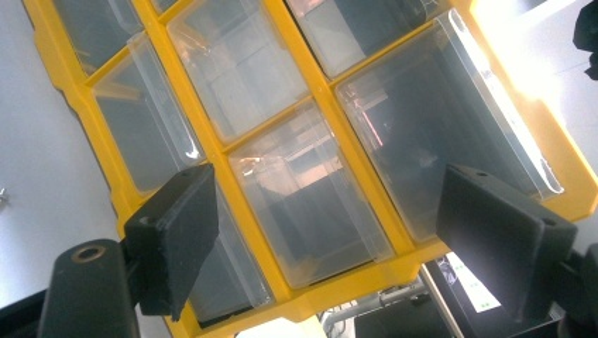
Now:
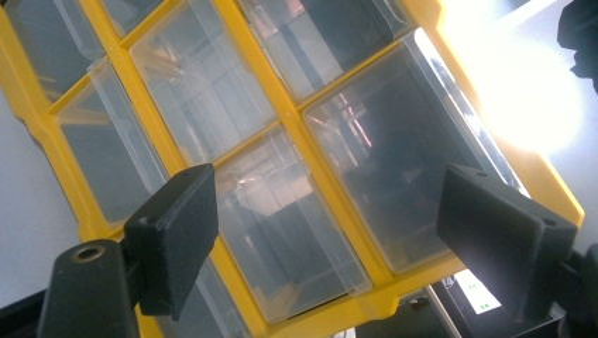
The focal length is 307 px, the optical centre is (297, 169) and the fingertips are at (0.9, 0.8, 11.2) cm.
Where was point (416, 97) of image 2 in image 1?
[448, 77]
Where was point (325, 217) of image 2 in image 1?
[354, 193]
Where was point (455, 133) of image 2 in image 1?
[486, 114]
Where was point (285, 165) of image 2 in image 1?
[318, 138]
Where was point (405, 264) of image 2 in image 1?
[427, 233]
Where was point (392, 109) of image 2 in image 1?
[423, 87]
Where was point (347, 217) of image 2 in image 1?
[375, 192]
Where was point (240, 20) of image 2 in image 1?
out of view
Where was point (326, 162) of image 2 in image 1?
[356, 137]
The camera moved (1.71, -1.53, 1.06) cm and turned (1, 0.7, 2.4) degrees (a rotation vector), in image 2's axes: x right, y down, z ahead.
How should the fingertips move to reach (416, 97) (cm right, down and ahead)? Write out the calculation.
In image 1: (448, 77)
Lens distortion: small
Without the rotation = (448, 77) rotated by (-1, -0.7, -2.4) degrees = (439, 77)
Parallax in x = 439 - 416 = 23 px
Pixels from centre = 439 - 297 = 142 px
Depth = (focal length * move right - pixels from centre * move ahead) / parallax = (307 * 1.71 - 142 * 1.06) / 23 = (524.97 - 150.52) / 23 = 374.45 / 23 = 16.3 cm
Right of the camera = (x - centre x) * depth / focal length = (416 - 297) * 16.3 / 307 = 6.3 cm
Down from the camera = (y - centre y) * depth / focal length = (97 - 169) * 16.3 / 307 = -3.8 cm
Offset = (right, down, depth) - fingertips = (6.3, -3.8, 16.3) - (0.9, 0.8, 11.2) = (5.4, -4.6, 5.1) cm
If I closed now, would that point be between the fingertips? no
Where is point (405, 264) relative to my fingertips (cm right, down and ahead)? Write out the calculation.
In image 1: (427, 233)
Lens distortion: small
Without the rotation = (427, 233) rotated by (-1, -0.7, -2.4) degrees = (426, 233)
Parallax in y = 233 - 264 = -31 px
Pixels from centre = 233 - 169 = 64 px
Depth = (focal length * move down - pixels from centre * move ahead) / parallax = (307 * (-1.53) - 64 * 1.06) / (-31) = (-469.71 - 67.84) / (-31) = -537.55 / (-31) = 17.3 cm
Right of the camera = (x - centre x) * depth / focal length = (405 - 297) * 17.3 / 307 = 6.1 cm
Down from the camera = (y - centre y) * depth / focal length = (264 - 169) * 17.3 / 307 = 5.4 cm
Offset = (right, down, depth) - fingertips = (6.1, 5.4, 17.3) - (0.9, 0.8, 11.2) = (5.2, 4.6, 6.1) cm
If I closed now, would that point be between the fingertips? no
